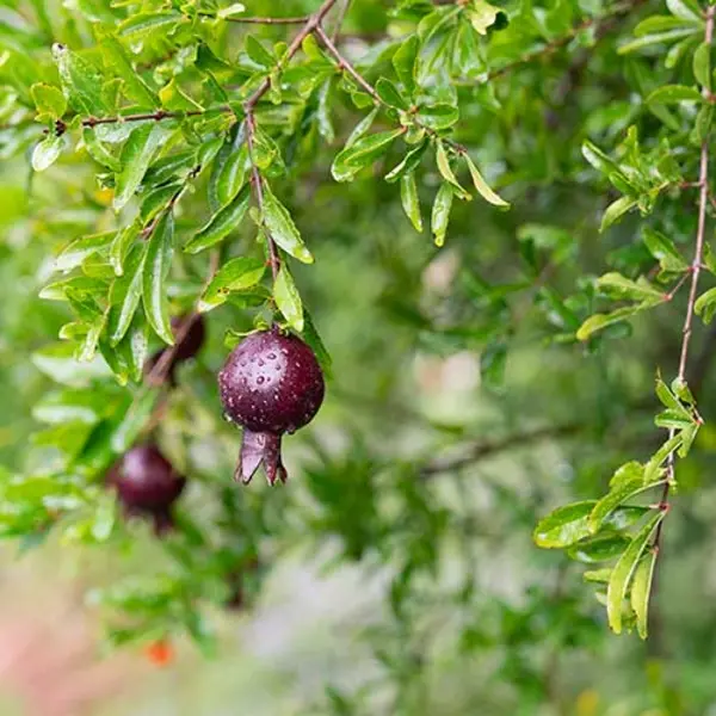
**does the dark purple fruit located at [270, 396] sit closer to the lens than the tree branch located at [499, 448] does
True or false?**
True.

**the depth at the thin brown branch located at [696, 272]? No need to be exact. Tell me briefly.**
Depth: 74 centimetres.

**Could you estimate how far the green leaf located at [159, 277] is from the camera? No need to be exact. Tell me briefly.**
It's 74 centimetres away.

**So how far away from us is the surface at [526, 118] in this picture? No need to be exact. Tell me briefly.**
Depth: 98 centimetres.

